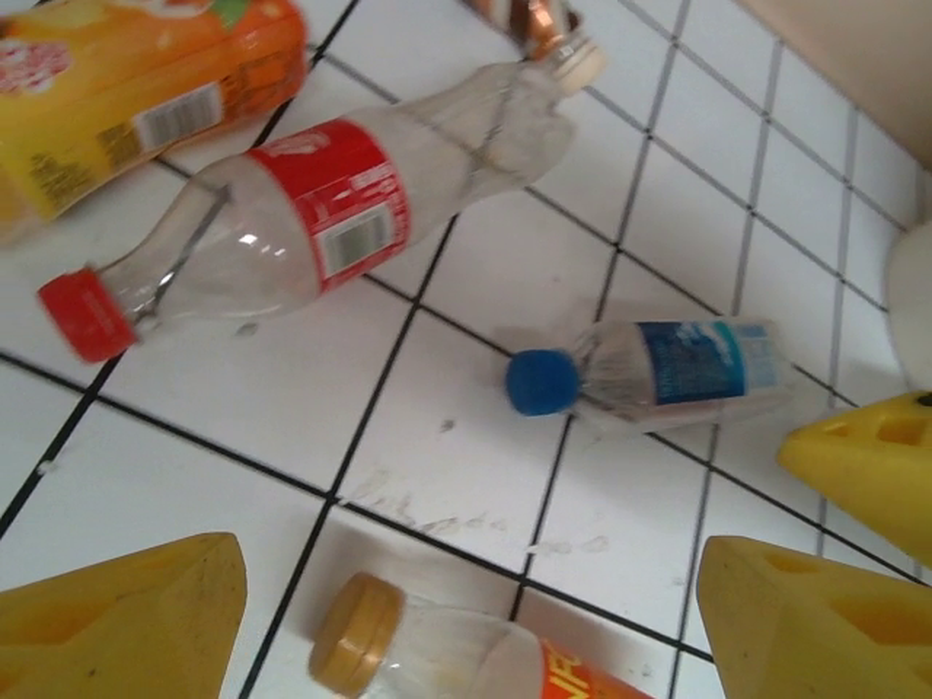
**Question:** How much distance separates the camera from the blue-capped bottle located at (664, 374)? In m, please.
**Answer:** About 0.264 m.

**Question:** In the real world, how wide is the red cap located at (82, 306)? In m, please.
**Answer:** The red cap located at (82, 306): about 0.018 m.

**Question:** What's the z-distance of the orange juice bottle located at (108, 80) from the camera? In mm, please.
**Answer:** About 191 mm from the camera.

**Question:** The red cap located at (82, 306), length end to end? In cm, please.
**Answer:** That's around 3.0 cm.

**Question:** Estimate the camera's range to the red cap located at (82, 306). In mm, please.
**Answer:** 181 mm, roughly.

